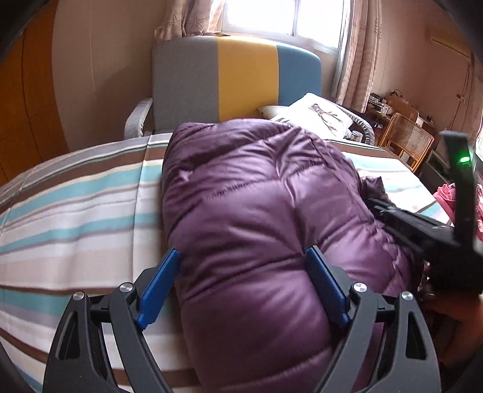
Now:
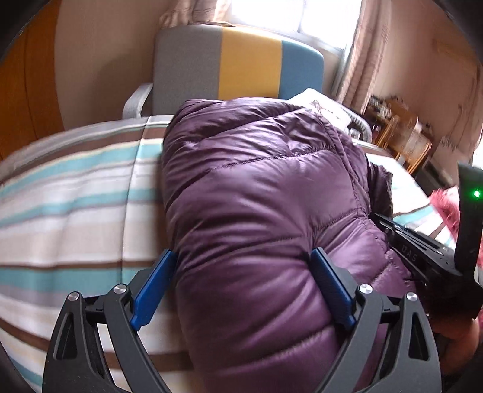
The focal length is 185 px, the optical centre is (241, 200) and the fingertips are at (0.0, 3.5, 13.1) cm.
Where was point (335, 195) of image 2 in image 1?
[330, 210]
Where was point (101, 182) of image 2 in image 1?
[108, 207]
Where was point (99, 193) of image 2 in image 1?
[106, 219]
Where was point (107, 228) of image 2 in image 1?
[117, 253]
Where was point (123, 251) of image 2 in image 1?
[133, 275]
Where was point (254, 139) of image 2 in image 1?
[244, 164]
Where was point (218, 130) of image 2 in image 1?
[210, 157]
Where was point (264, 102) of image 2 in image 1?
[254, 125]
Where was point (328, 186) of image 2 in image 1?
[321, 201]
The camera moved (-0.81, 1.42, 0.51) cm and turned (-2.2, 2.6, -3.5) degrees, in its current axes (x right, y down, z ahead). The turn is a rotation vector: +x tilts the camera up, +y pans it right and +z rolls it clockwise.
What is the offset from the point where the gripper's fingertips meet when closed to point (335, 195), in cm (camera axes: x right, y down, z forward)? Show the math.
Same point in image 1: (330, 210)
Lens distortion: too large to triangulate
Estimated depth ≈ 14.4 cm
Right of the camera ≈ 8.0 cm
Down from the camera ≈ -0.4 cm
From the fingertips = (right, down, depth) - fingertips = (8.0, -0.4, 14.4) - (0.0, 3.5, 13.1) = (8.0, -3.9, 1.3) cm
Between the fingers? no
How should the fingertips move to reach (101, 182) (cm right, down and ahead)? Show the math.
Same point in image 1: (108, 207)
Lens distortion: too large to triangulate
Estimated depth ≈ 19.3 cm
Right of the camera ≈ -18.5 cm
Down from the camera ≈ -2.4 cm
From the fingertips = (right, down, depth) - fingertips = (-18.5, -2.4, 19.3) - (0.0, 3.5, 13.1) = (-18.5, -5.9, 6.2) cm
Between the fingers? no
